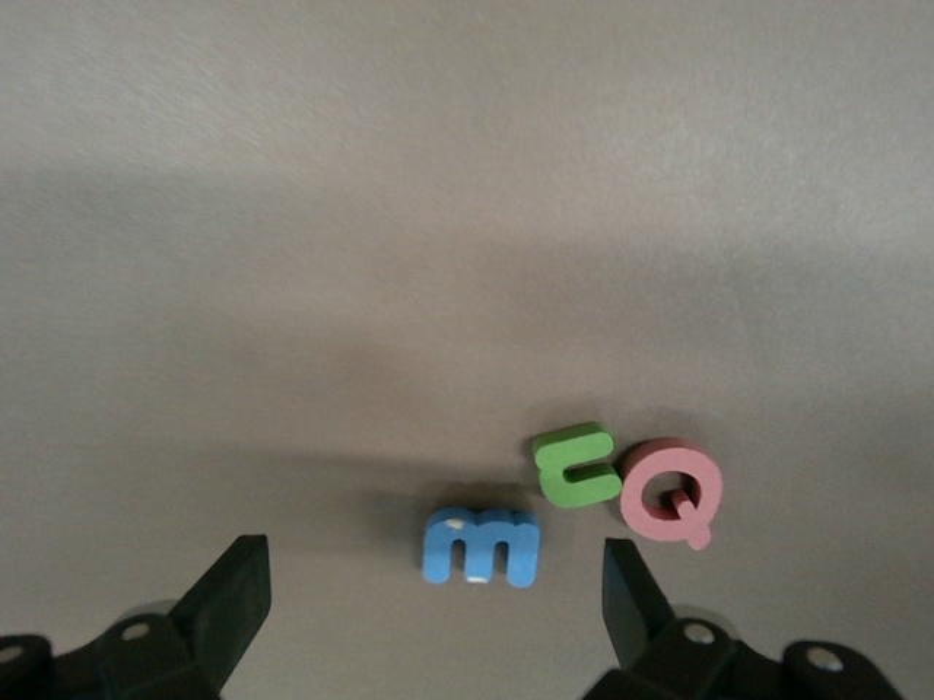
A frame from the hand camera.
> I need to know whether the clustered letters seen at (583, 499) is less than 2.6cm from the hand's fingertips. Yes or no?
No.
